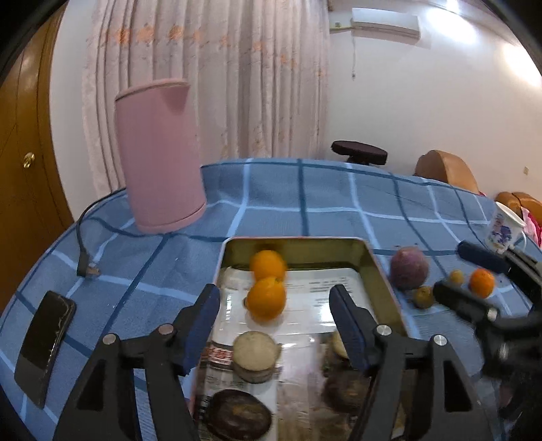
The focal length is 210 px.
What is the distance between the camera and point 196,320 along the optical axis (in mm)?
81

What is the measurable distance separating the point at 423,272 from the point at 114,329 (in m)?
0.327

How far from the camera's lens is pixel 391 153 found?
209.4 cm

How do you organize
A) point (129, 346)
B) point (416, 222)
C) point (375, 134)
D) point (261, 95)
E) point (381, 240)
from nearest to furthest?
point (129, 346) < point (381, 240) < point (416, 222) < point (261, 95) < point (375, 134)

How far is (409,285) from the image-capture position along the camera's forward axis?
0.614 feet

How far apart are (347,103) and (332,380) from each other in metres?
2.698

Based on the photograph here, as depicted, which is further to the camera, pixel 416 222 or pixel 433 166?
pixel 433 166

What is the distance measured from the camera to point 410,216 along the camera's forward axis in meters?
0.345

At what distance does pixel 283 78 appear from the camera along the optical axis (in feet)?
4.391

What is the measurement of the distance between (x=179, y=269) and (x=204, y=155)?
103.5cm

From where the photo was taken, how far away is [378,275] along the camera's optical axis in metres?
0.172

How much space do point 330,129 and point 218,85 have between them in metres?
1.789

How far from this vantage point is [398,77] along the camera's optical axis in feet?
5.039

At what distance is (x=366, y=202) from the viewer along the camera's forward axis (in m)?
0.363

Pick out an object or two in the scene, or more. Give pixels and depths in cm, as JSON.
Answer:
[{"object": "reddish fruit", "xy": [408, 268], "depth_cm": 18.5}, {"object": "desk", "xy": [339, 197], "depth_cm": 36.9}, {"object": "pink kettle", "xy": [159, 156], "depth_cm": 24.0}, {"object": "metal tray", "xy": [375, 279], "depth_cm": 17.9}]

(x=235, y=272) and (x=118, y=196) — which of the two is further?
(x=118, y=196)

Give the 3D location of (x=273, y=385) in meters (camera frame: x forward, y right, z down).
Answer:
(0.128, 0.001, 0.115)

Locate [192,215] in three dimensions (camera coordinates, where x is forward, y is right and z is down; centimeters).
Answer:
(31.1, -12.7, -2.9)
